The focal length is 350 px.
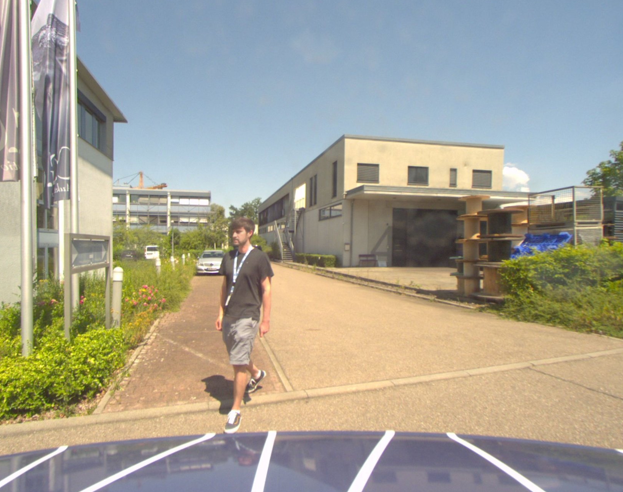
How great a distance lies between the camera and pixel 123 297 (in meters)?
6.82

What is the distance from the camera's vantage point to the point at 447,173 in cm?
2666

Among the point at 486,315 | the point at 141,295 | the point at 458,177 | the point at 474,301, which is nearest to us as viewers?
the point at 141,295

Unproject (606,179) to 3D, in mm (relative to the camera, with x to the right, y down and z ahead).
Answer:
(19032, -4325, 25371)

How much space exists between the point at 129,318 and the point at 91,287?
1693 millimetres

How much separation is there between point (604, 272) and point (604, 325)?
2191 mm

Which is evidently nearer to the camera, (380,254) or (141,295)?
(141,295)

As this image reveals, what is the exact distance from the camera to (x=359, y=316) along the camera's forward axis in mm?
8486

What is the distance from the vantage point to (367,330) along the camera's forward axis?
704 cm

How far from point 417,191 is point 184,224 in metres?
40.0

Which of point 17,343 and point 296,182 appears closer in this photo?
point 17,343

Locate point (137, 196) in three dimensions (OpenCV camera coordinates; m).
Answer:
(-29.44, -8.29, 55.94)

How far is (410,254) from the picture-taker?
2641 cm

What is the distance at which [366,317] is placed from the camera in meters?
8.28

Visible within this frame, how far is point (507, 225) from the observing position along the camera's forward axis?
9.16 meters

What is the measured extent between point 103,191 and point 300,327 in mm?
14736

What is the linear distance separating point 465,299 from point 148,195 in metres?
50.8

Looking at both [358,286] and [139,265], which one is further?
[139,265]

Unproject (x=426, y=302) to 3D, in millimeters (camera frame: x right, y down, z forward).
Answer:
(3265, 1660, 10537)

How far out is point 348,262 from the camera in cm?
2470

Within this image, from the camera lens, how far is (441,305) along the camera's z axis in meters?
10.1

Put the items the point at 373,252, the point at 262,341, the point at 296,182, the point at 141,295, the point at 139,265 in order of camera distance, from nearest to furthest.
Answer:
1. the point at 262,341
2. the point at 141,295
3. the point at 139,265
4. the point at 373,252
5. the point at 296,182

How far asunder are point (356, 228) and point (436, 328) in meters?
17.7
